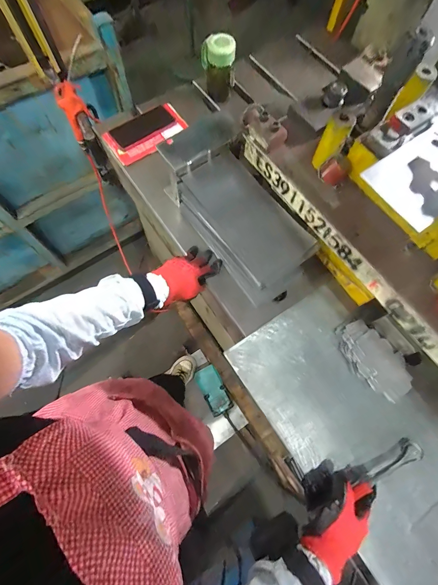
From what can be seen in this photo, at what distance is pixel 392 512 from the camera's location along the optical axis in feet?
1.56

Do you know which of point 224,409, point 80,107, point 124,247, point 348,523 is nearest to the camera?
point 348,523

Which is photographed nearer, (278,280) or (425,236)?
(425,236)

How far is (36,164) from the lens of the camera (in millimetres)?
1045

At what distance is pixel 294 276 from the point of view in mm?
594

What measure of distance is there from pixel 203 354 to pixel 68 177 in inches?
37.58

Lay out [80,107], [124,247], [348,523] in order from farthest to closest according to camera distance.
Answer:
1. [124,247]
2. [80,107]
3. [348,523]

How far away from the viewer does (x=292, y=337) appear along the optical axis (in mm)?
566

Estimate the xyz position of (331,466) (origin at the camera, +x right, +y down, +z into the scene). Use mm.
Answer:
(190, 294, 481)

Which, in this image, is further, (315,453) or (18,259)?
(18,259)

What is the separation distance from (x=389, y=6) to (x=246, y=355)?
998 millimetres

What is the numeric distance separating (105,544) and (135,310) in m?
0.29

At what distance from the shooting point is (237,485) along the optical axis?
1.28 metres

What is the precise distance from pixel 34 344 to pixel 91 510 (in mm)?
195

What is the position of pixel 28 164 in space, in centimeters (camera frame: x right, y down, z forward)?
(-68.7, -46.2, 102.8)

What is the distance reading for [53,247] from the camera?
145.1 cm

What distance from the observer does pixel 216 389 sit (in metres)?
1.23

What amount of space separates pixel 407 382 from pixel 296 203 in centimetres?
38.3

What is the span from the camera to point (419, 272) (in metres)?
0.47

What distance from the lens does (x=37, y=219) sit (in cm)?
121.6

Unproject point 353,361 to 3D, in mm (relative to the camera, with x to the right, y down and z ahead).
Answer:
(247, 127, 524)

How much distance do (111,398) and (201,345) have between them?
89.2 centimetres

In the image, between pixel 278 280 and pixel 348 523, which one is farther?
pixel 278 280
